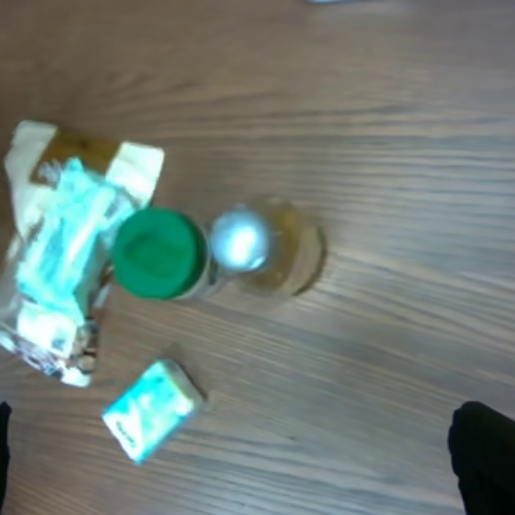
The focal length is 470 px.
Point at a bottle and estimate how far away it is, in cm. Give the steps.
Location: (166, 270)
Opposite edges: (167, 209), (167, 299)
Span in pixels = 299 - 209 = 90 px
Physical span ~ 6.3 cm
Depth = focal length * physical span / span in pixels = 470 * 6.3 / 90 = 32.9 cm
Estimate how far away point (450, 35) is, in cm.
35.9
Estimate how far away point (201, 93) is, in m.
0.419
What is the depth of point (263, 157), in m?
0.398
